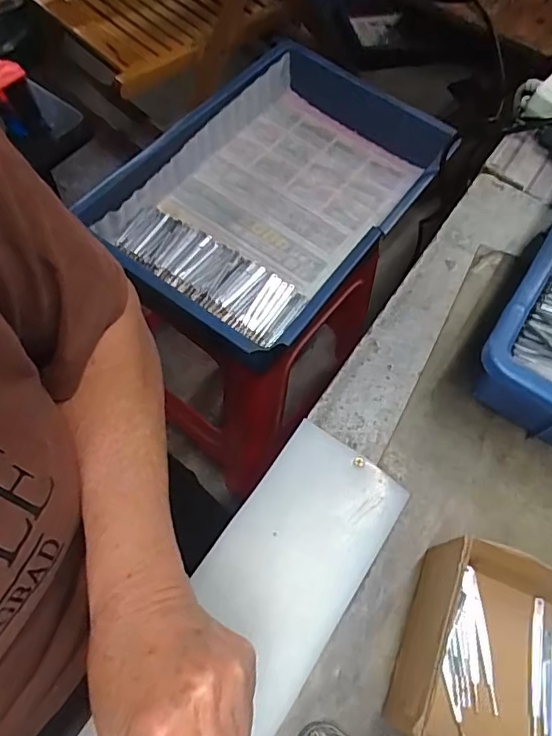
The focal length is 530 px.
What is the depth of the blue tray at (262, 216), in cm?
64.8
